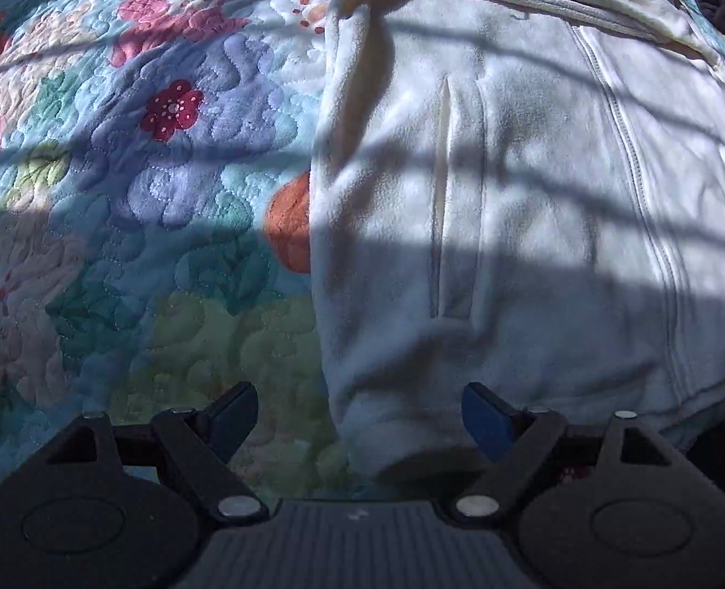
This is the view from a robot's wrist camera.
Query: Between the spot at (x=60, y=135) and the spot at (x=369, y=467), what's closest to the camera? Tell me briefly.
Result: Looks like the spot at (x=369, y=467).
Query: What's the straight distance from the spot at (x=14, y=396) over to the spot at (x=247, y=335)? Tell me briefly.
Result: About 17.3 cm, straight-line.
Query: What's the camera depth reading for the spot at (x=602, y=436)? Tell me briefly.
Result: Looks like 8.1 cm.
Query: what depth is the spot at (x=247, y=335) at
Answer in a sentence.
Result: I'd estimate 20.9 cm.
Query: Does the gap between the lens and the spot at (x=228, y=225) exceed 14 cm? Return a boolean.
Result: True
